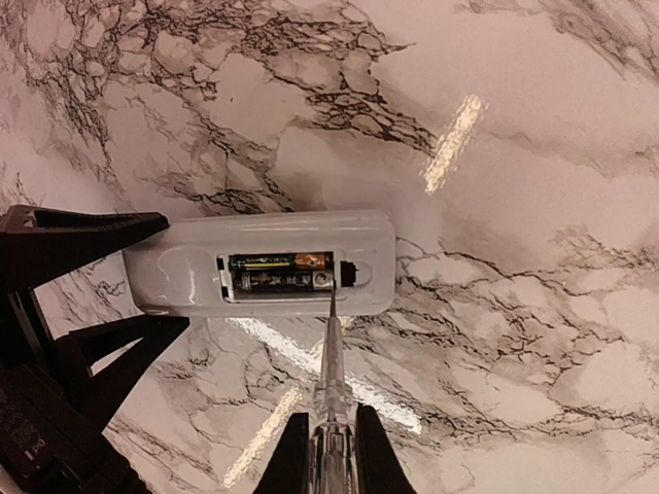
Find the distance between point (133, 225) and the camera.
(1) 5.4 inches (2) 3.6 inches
(1) 5.4 inches
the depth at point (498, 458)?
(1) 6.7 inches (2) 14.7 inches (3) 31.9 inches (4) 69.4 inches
(1) 6.7 inches
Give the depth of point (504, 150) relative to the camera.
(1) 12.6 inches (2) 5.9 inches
(2) 5.9 inches
